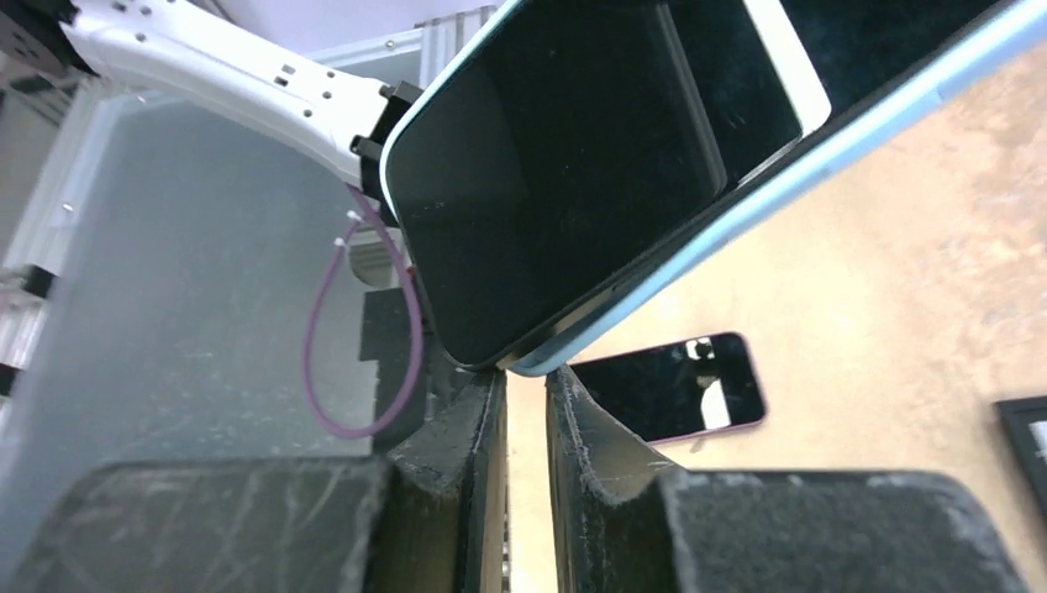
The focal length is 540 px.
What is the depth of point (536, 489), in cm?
39.3
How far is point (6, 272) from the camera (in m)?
0.565
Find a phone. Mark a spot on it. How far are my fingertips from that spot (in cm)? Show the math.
Where the fingertips would meet: at (526, 399), depth ≈ 14.8 cm
Phone: at (678, 389), depth ≈ 39.3 cm
Ahead = object depth − fingertip depth = 39.3 − 14.8 = 24.5 cm
Right of the fingertips ≈ 10.8 cm
Down from the fingertips ≈ 3.7 cm
Distance = √(ahead² + right² + down²) = √(24.5² + 10.8² + 3.7²) = 27.0 cm
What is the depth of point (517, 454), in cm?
40.6
